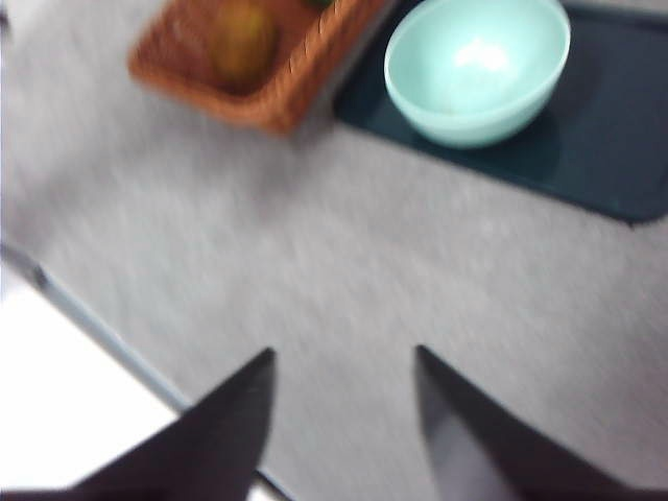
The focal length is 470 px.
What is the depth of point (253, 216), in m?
0.40
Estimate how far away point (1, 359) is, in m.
0.43
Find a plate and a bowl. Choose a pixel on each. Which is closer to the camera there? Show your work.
Plate: pixel (611, 135), depth ≈ 32.0 cm
Bowl: pixel (476, 66), depth ≈ 37.0 cm
Depths: 32.0 < 37.0
Answer: plate
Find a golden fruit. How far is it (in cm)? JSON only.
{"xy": [242, 39], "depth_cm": 41.1}
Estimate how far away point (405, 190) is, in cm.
36.0
